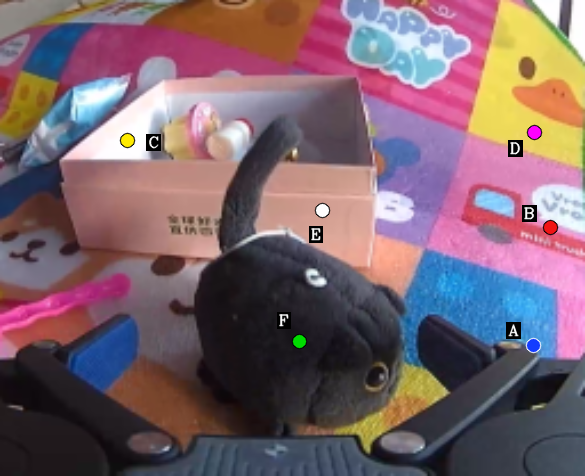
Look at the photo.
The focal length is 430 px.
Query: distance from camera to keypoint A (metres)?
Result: approx. 0.204m
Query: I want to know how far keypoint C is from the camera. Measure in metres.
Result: approx. 0.330m
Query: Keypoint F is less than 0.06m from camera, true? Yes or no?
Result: no
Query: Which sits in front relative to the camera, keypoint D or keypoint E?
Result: keypoint E
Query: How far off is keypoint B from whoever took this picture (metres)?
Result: approx. 0.305m
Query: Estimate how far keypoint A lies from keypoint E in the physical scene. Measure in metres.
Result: approx. 0.142m
